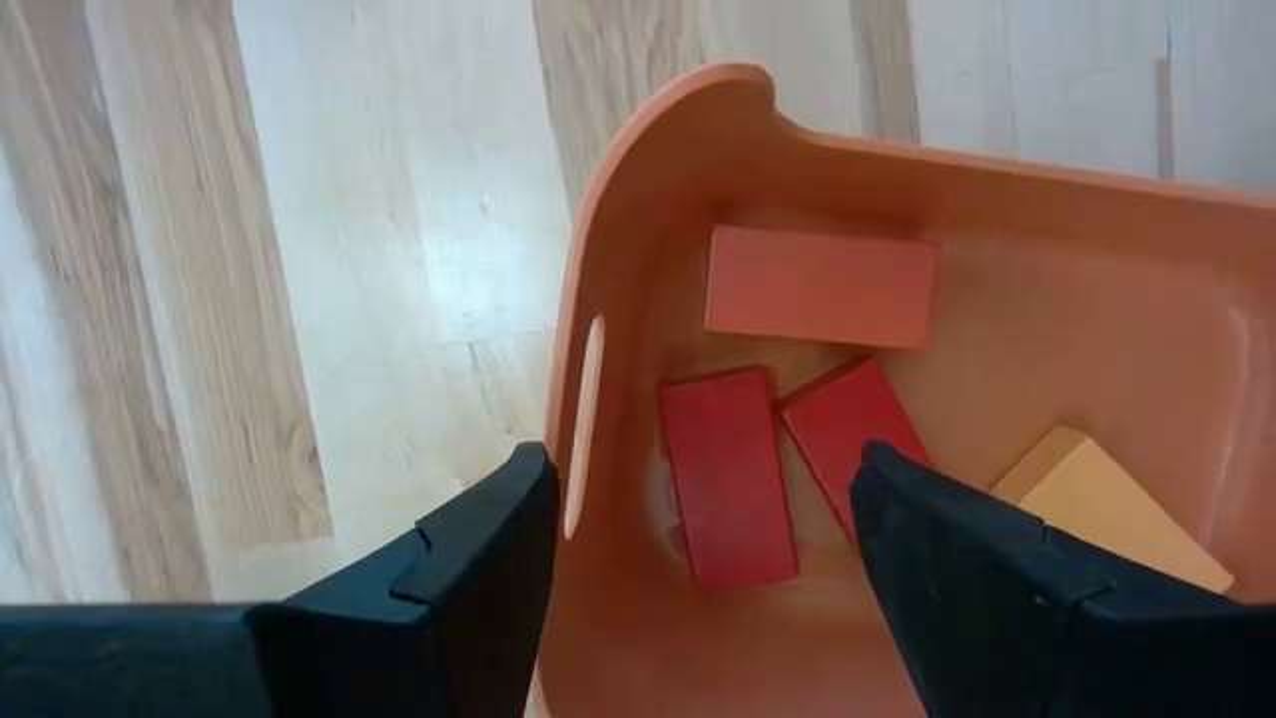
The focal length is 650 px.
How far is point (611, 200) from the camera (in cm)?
11.9
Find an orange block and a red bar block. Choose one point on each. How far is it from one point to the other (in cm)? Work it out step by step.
Orange block: at (826, 288), depth ≈ 17.9 cm
Red bar block: at (714, 407), depth ≈ 18.7 cm
Gap in the image plane ≈ 4.5 cm
Depth gap = 18.7 - 17.9 = 0.8 cm
Straight-line distance = √(gap in the image plane² + depth gap²) = √(4.5² + 0.8²) = 4.6 cm
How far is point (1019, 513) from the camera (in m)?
0.076
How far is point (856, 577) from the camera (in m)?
0.201
